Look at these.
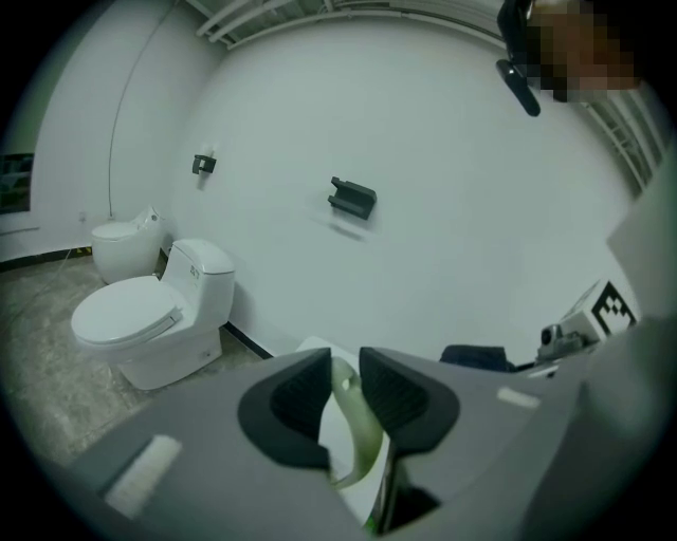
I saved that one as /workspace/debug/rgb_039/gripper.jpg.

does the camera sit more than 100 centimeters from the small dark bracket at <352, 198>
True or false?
false

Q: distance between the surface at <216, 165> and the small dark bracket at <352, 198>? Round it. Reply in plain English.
I'd say 106 centimeters.

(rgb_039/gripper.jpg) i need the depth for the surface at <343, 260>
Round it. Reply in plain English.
Maybe 68 centimeters.

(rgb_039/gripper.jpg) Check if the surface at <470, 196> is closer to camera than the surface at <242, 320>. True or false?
true

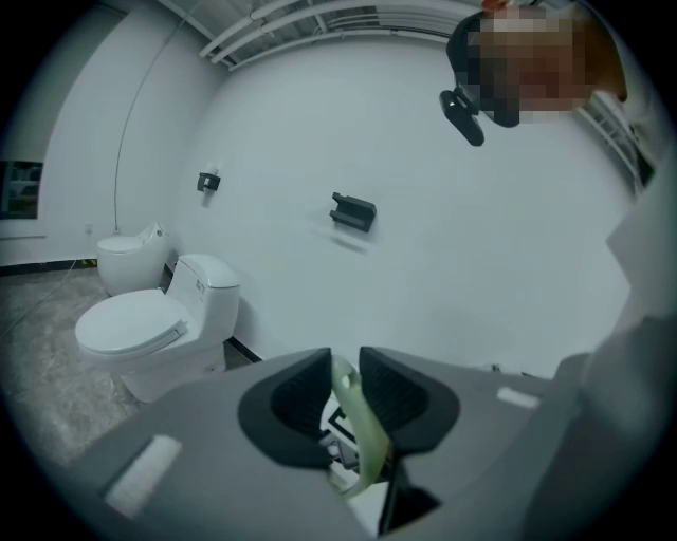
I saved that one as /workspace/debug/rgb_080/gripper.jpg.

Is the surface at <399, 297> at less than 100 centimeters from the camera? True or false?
true

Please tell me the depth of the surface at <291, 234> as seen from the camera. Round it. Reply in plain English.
About 76 centimeters from the camera.

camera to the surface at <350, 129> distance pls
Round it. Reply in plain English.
It's roughly 63 centimeters from the lens.

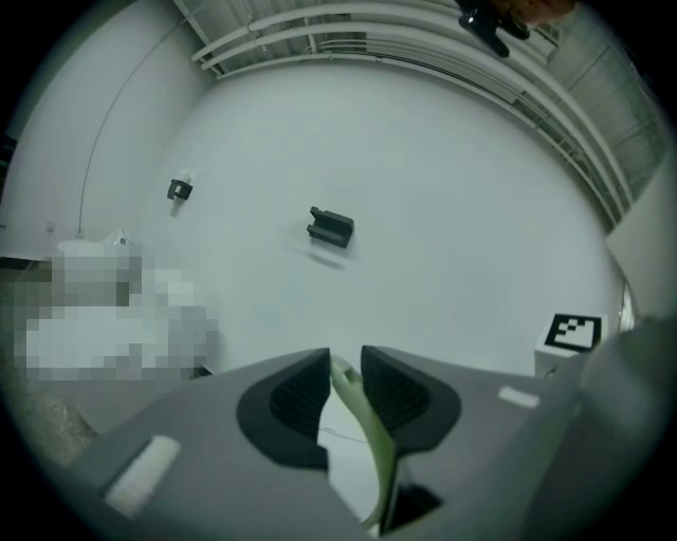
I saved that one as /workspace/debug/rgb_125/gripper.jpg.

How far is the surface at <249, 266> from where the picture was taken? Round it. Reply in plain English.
Somewhere near 70 centimeters.

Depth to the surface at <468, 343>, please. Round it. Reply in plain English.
Its depth is about 58 centimeters.

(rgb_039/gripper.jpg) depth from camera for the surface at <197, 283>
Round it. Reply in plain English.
It's roughly 53 centimeters from the lens.

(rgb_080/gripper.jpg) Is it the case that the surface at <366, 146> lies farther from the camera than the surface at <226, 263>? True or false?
false

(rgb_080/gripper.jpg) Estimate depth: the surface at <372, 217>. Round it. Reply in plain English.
Approximately 62 centimeters.

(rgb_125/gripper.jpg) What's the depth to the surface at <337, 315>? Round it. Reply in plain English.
I'd say 65 centimeters.

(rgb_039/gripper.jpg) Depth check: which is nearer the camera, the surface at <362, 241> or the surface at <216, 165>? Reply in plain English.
That would be the surface at <362, 241>.

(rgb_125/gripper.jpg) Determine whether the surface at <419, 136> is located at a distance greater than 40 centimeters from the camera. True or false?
true

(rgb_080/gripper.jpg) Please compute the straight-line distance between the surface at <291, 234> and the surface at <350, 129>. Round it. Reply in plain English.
Roughly 60 centimeters.

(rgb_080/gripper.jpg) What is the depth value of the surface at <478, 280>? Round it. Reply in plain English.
Somewhere near 53 centimeters.

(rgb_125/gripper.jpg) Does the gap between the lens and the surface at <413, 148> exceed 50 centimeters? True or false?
true

